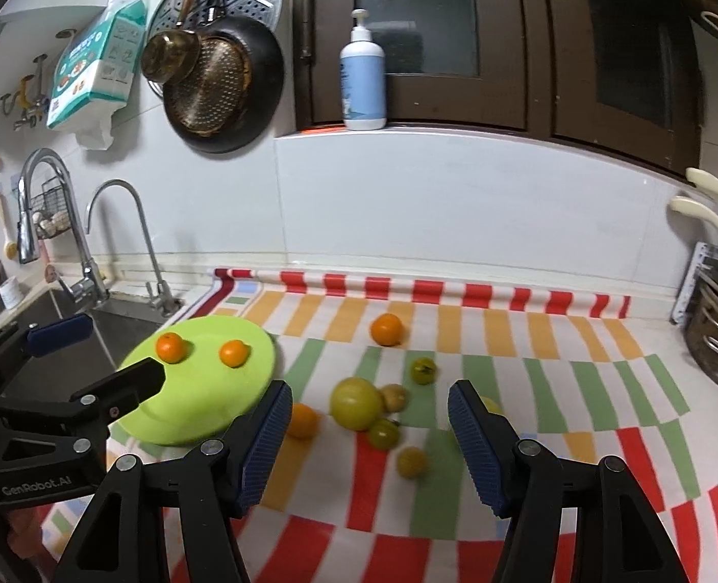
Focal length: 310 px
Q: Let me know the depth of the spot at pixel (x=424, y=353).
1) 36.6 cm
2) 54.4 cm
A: 1
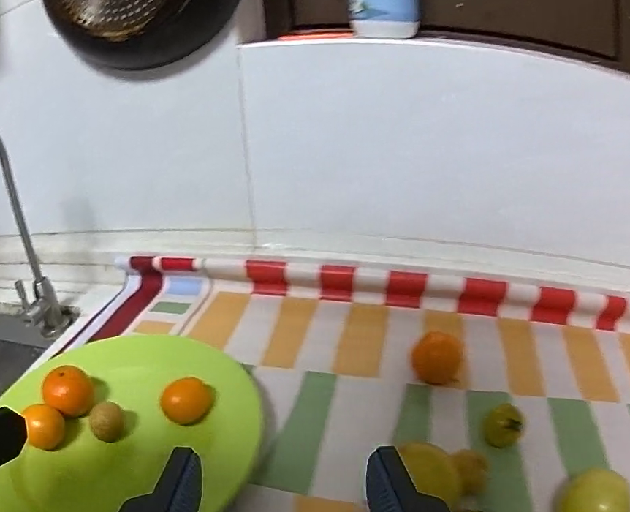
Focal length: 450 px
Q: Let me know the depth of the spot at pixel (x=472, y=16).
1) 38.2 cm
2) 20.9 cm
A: 1
